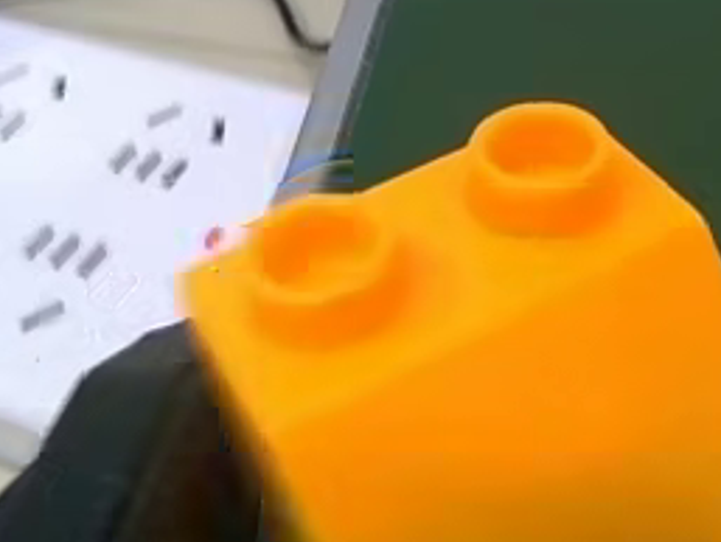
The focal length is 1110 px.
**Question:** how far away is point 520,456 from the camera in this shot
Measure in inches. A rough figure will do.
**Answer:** Approximately 3 in

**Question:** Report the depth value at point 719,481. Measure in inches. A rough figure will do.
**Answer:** Approximately 3 in

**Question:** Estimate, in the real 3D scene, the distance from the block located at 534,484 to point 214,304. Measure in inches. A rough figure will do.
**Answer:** Approximately 1 in

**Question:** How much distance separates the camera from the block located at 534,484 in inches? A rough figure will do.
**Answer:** Approximately 3 in

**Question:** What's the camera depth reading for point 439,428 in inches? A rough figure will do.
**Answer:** Approximately 3 in

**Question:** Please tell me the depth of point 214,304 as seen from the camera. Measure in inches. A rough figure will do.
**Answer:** Approximately 3 in

